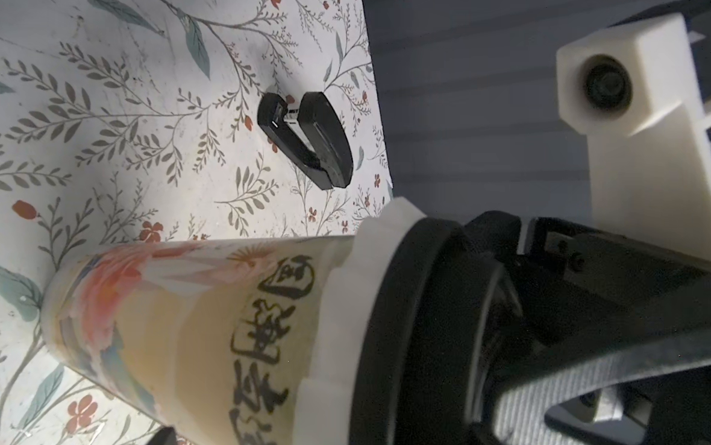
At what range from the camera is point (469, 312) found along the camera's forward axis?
0.085m

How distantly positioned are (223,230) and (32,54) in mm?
138

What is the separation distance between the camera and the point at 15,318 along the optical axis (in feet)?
0.526

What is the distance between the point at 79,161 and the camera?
182 mm

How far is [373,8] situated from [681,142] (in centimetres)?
44.1

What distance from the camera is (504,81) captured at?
480 millimetres

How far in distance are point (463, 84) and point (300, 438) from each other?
479mm

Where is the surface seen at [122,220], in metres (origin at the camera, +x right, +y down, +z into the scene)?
(-0.123, -0.001, 0.202)

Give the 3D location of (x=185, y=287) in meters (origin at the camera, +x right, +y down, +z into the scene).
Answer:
(-0.053, 0.019, 0.122)

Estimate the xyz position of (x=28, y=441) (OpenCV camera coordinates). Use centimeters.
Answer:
(-14.4, 9.0, 16.6)

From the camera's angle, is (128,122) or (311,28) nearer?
(128,122)

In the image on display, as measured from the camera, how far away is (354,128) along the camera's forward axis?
0.427 metres

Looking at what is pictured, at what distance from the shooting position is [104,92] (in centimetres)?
19.1

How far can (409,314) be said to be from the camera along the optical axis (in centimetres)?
8.3

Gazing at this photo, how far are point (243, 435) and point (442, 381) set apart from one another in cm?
5.2

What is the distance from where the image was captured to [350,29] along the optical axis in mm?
419

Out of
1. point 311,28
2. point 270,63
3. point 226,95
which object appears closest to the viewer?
point 226,95

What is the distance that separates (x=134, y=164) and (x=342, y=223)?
0.231 metres

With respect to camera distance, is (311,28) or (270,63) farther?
(311,28)

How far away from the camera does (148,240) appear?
216 mm

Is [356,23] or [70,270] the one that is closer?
[70,270]

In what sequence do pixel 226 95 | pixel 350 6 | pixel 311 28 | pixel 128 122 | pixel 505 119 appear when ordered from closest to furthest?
pixel 128 122 < pixel 226 95 < pixel 311 28 < pixel 350 6 < pixel 505 119

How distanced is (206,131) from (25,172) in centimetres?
10.7
